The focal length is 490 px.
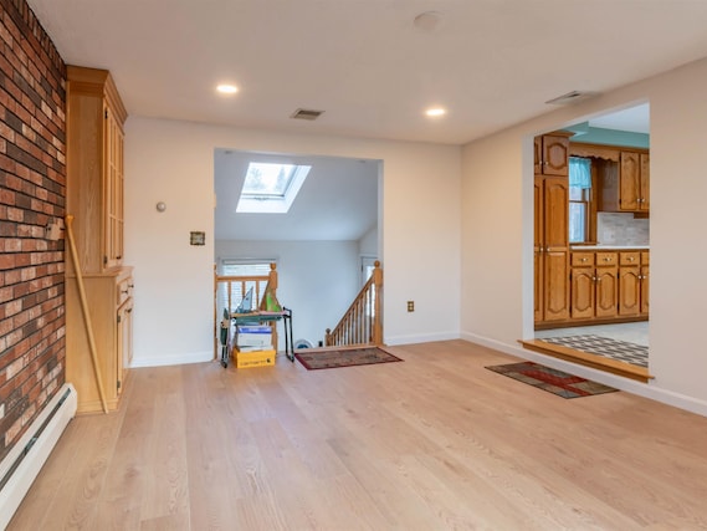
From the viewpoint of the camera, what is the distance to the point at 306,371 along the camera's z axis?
4213 mm

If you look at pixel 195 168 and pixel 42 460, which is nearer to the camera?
pixel 42 460

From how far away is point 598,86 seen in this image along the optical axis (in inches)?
139

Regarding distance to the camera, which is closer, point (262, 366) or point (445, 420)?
point (445, 420)

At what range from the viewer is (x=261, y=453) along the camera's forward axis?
2535mm

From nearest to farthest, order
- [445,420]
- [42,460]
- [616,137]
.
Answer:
[42,460] → [445,420] → [616,137]

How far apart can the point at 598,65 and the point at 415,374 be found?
2634 millimetres

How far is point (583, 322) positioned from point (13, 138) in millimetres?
5428

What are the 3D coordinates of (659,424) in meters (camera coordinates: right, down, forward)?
(1.85, 0.96, 2.93)

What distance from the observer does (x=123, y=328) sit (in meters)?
3.69

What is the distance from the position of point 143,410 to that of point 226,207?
420cm

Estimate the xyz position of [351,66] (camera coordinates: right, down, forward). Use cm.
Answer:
(-2, -129, 315)

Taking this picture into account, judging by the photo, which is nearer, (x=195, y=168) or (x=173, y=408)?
(x=173, y=408)

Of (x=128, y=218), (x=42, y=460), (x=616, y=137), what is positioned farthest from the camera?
(x=616, y=137)

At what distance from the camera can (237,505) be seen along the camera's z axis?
79.9 inches

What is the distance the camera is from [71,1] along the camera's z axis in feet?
7.69

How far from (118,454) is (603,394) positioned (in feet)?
10.4

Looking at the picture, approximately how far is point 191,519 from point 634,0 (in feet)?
9.99

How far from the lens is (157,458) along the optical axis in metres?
2.47

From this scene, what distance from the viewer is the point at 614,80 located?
134 inches

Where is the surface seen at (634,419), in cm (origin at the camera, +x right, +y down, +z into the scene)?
(175, 96, 301)

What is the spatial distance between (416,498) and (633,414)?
1829 millimetres

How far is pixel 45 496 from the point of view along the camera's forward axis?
6.87 ft
